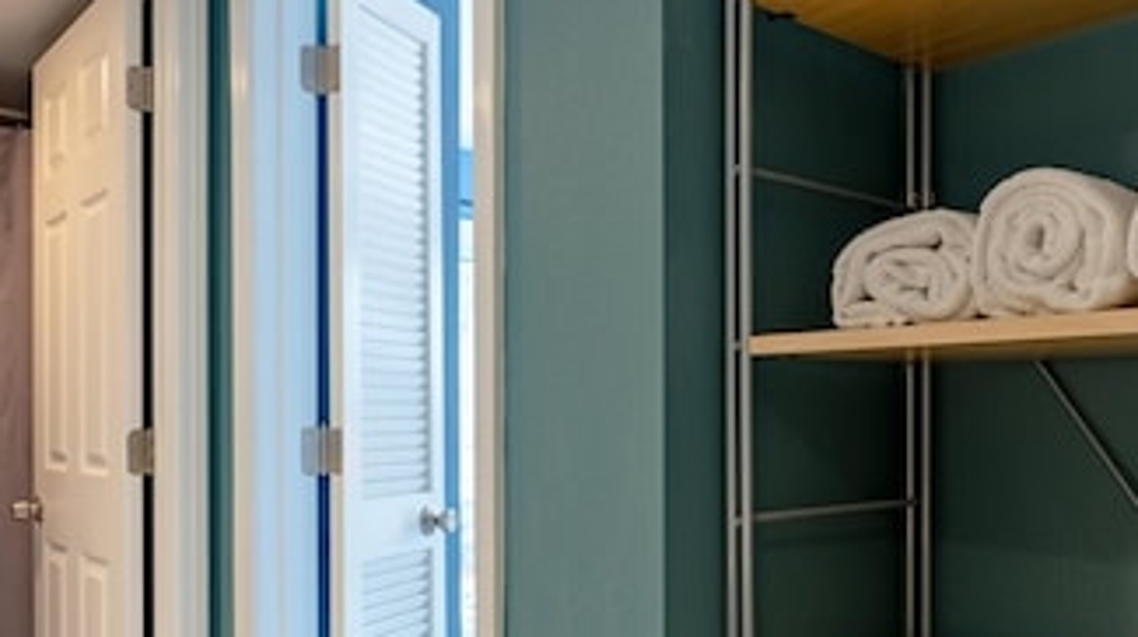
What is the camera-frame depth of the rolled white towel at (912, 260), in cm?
106.7
